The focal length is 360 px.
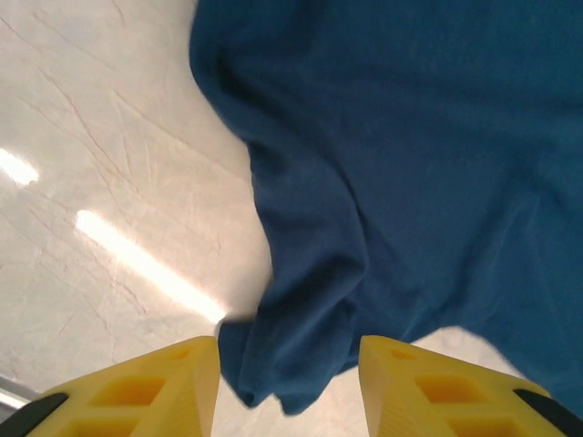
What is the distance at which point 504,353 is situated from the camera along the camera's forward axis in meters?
0.299

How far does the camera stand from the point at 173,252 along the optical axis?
7.75 inches

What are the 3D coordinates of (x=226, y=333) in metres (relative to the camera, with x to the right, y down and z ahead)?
(-0.037, 0.071, 0.221)

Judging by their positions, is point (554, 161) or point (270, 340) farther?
point (554, 161)

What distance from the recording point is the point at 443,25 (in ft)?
0.607

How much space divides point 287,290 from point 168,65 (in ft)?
0.442

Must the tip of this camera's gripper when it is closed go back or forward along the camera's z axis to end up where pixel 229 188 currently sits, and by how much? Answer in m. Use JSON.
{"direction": "forward", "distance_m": 0.099}

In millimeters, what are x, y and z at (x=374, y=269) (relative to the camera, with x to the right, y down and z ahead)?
(57, 32, 230)

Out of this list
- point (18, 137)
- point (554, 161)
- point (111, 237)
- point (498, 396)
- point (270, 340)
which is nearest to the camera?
point (498, 396)

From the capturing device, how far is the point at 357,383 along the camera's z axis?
0.272 meters

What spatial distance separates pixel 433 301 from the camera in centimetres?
25.5

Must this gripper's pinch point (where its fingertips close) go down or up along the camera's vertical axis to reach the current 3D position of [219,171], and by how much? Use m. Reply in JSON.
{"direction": "up", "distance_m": 0.060}

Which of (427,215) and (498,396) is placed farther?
(427,215)

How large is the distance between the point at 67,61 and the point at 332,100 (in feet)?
0.401

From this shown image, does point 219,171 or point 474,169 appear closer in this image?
point 219,171

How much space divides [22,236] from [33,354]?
7.2cm

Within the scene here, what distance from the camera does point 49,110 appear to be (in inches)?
6.21

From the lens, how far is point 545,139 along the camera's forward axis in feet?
0.743

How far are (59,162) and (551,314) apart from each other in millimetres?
366

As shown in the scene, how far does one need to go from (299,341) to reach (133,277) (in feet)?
0.337

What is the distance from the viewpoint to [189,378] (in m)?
0.068

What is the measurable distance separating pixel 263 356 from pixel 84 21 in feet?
0.617

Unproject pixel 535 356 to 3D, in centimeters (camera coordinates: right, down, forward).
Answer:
(21.3, 11.7, 30.3)

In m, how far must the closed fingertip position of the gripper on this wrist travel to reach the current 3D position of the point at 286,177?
0.112

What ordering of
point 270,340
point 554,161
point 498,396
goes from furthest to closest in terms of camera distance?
1. point 554,161
2. point 270,340
3. point 498,396

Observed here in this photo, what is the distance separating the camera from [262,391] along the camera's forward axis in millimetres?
214

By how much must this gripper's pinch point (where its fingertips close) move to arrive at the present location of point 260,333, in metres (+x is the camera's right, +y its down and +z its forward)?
(-0.016, 0.033, 0.120)
